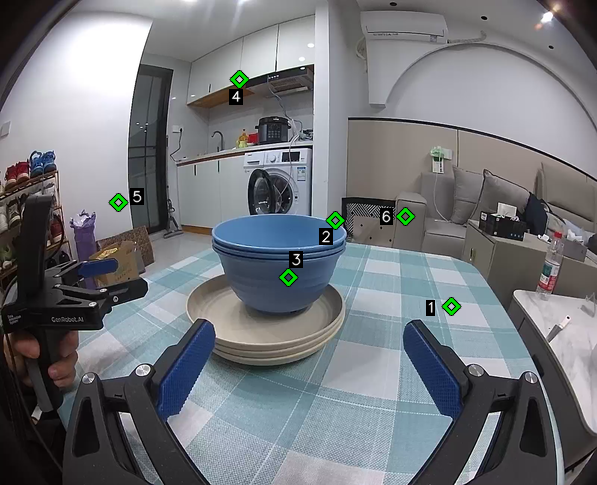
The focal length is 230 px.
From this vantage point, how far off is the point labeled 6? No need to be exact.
1.3 metres
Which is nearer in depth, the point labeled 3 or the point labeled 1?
the point labeled 3
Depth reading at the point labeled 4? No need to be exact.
1.8 metres
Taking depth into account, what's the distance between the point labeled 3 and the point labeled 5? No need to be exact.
1.9 metres
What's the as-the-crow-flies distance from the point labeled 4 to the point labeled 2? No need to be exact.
1.8 metres
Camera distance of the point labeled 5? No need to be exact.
1.3 metres
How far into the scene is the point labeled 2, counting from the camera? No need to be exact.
1.9 metres
